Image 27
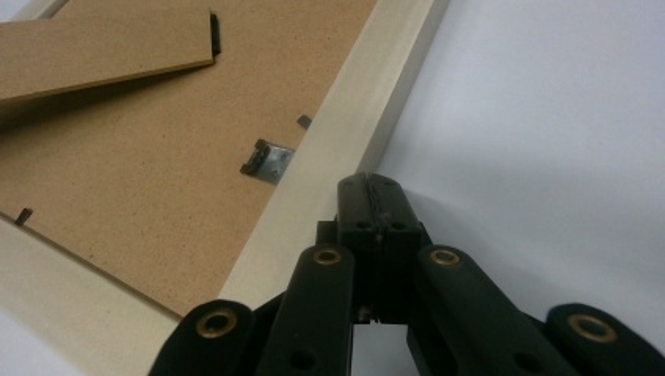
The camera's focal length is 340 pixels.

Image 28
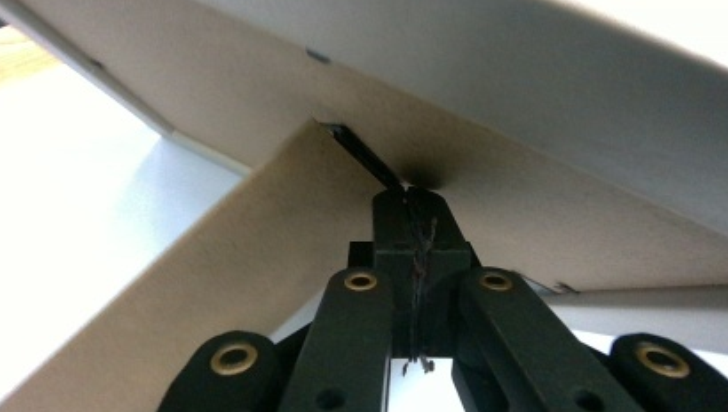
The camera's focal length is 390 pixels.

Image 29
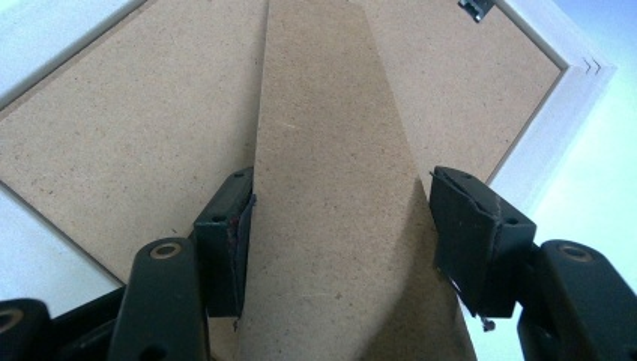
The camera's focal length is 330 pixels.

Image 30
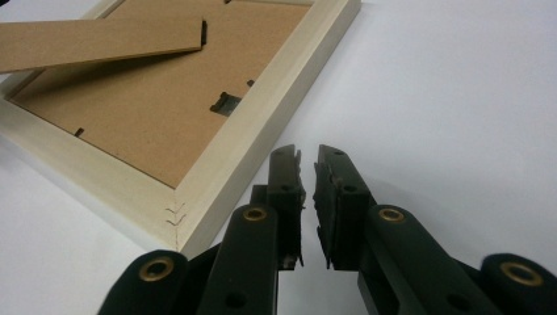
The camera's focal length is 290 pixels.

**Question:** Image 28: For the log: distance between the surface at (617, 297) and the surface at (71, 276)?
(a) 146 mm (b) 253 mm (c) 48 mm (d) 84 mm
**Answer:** b

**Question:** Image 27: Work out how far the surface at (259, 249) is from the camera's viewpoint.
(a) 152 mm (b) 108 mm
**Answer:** b

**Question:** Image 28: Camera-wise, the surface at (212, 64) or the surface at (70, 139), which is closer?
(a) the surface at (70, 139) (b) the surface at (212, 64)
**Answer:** b

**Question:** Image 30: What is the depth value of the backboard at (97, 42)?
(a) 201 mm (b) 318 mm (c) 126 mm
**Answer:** a

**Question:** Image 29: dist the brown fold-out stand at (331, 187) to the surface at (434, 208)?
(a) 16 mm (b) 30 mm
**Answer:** b

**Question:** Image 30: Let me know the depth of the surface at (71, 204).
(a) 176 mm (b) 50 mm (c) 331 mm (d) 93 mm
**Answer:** a

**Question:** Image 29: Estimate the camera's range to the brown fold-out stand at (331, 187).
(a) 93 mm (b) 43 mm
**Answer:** a

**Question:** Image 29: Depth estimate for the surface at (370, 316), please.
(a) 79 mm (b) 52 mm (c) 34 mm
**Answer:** a

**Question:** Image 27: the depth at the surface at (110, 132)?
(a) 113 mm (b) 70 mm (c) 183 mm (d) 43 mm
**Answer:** c

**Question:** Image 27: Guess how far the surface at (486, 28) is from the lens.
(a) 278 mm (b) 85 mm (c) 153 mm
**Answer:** c

